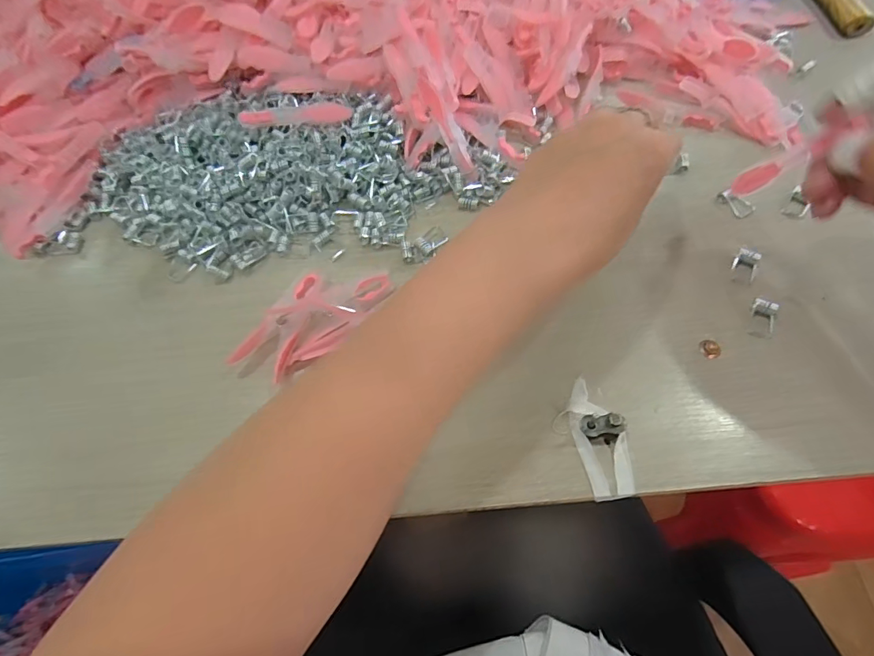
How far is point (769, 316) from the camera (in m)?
0.27
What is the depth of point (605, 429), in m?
0.24
